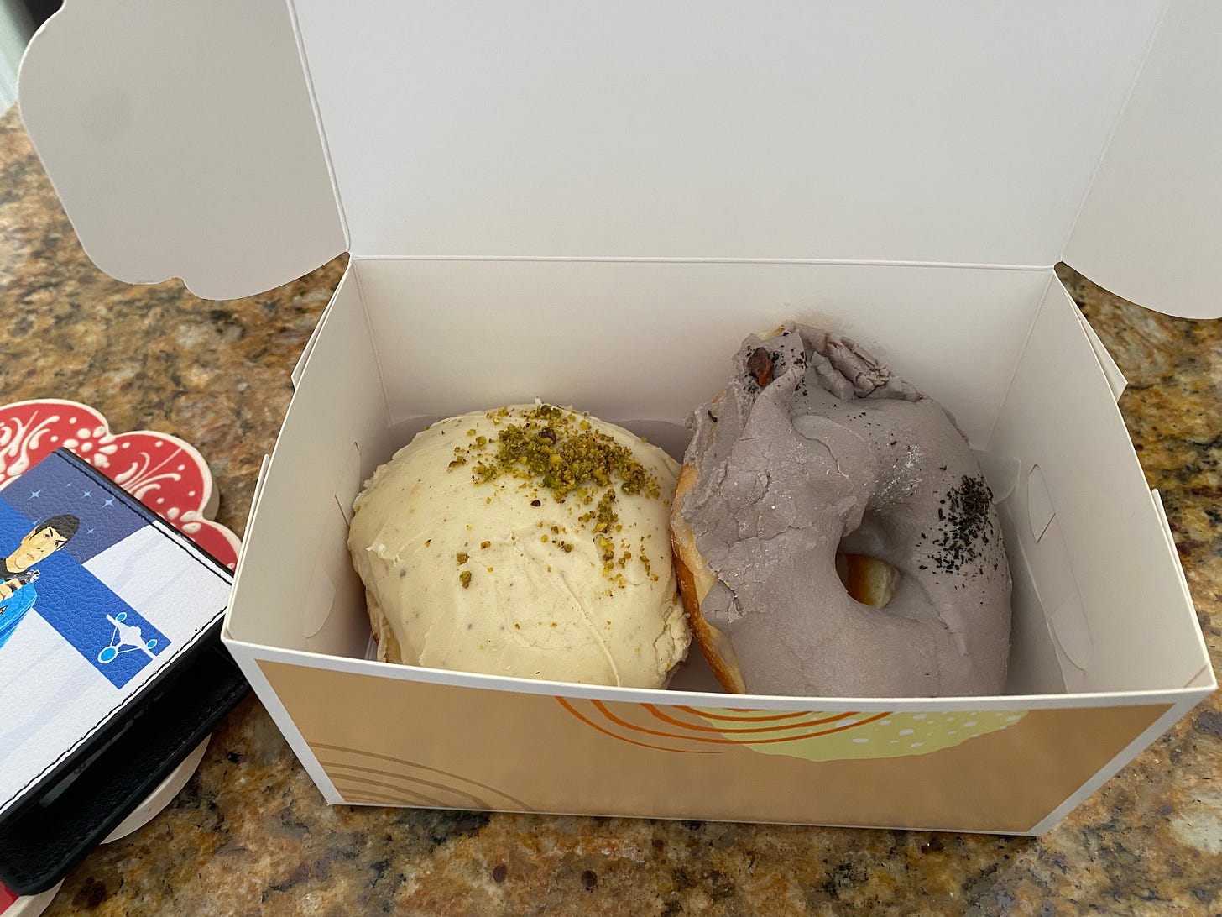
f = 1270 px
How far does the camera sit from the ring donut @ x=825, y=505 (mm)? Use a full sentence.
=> From the lens, the ring donut @ x=825, y=505 is about 319 mm away.
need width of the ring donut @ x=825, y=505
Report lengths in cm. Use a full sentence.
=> In reality, the ring donut @ x=825, y=505 is 10.0 cm wide.
